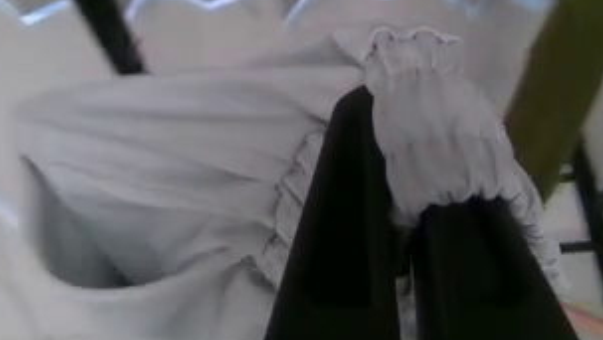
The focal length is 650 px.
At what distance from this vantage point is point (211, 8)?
1522 millimetres

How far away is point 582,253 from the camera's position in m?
1.226

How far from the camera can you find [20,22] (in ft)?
5.011

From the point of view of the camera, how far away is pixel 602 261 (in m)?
1.202

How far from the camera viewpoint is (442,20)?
147.9 cm

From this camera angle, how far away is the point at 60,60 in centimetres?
147.8

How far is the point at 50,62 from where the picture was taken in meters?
1.477

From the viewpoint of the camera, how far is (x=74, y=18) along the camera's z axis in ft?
4.972
